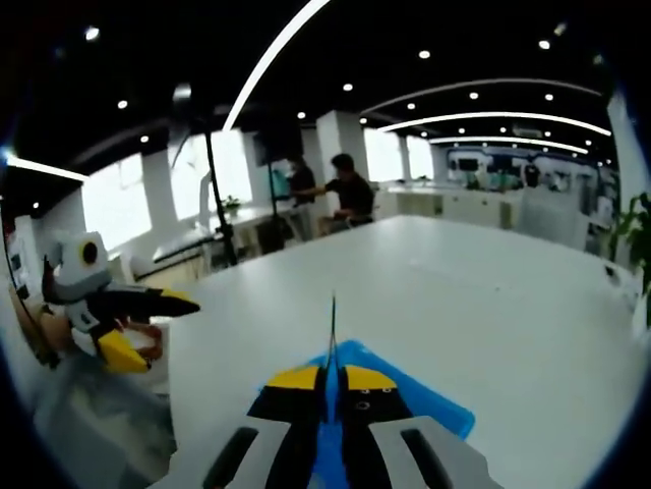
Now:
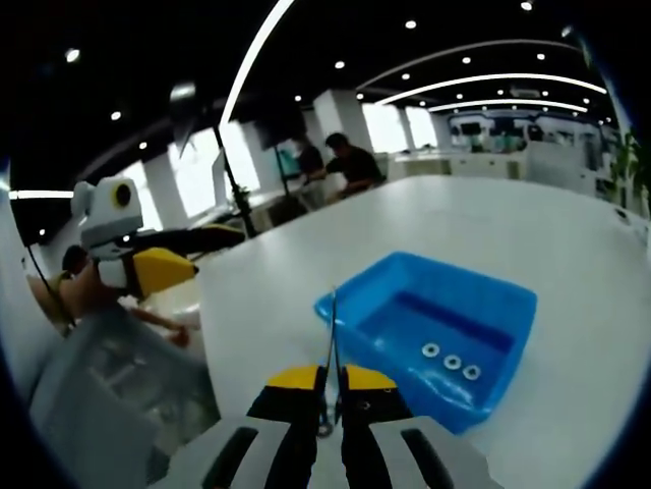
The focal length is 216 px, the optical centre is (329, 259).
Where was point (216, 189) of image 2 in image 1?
[202, 204]
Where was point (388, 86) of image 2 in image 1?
[392, 113]
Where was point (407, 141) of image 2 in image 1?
[404, 170]
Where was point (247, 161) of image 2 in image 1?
[243, 172]
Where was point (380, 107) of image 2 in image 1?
[382, 134]
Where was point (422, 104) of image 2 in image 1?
[424, 135]
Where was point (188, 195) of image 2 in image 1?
[180, 197]
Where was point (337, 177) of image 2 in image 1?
[330, 199]
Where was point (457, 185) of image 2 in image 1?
[448, 233]
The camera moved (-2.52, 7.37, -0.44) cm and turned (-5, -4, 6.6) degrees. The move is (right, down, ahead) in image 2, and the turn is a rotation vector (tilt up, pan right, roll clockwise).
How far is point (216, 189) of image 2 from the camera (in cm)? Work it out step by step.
In image 1: (202, 204)
Lens distortion: too large to triangulate
Depth: about 84.5 cm
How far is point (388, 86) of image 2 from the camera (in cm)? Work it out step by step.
In image 1: (392, 113)
Lens distortion: too large to triangulate
Depth: about 333.6 cm
